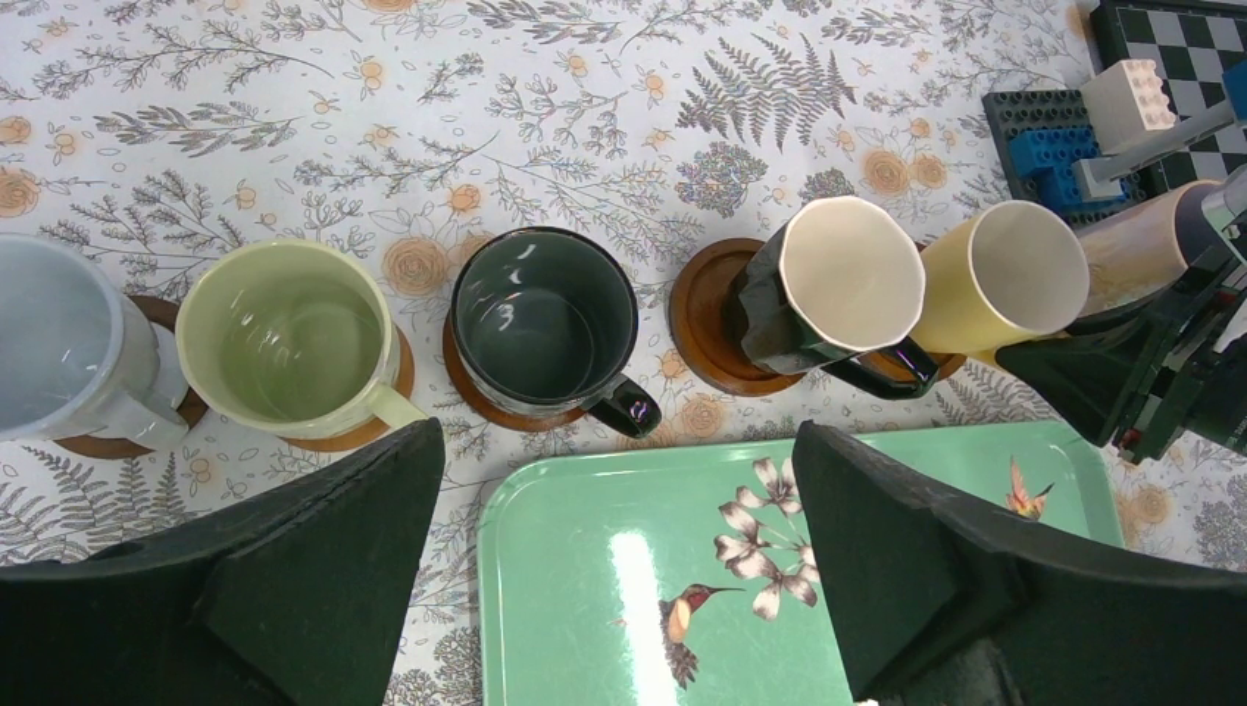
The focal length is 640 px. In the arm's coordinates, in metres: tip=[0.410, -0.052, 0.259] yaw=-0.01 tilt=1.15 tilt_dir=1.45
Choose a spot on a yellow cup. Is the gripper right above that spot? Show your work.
Yellow cup: at (1006, 264)
Going straight down, the gripper lands at: (529, 493)
Gap right in the image ≈ 0.291 m
Gap up in the image ≈ 0.144 m
Image right, in the arm's axes = (cos(yaw), sin(yaw)) = (cos(-0.01), sin(-0.01)) = (1.000, -0.010)
Image up, in the arm's axes = (-sin(yaw), cos(yaw)) = (0.010, 1.000)
Move = gap right * image right + gap up * image up = 0.291 * (1.000, -0.010) + 0.144 * (0.010, 1.000) = (0.292, 0.141) m
New position = tip + move = (0.410, -0.052) + (0.292, 0.141) = (0.702, 0.089) m
Length of the move = sqrt(0.292^2 + 0.141^2) = 0.324 m
Lined up (within 0.02 m)? 0.324 >= 0.02, so no
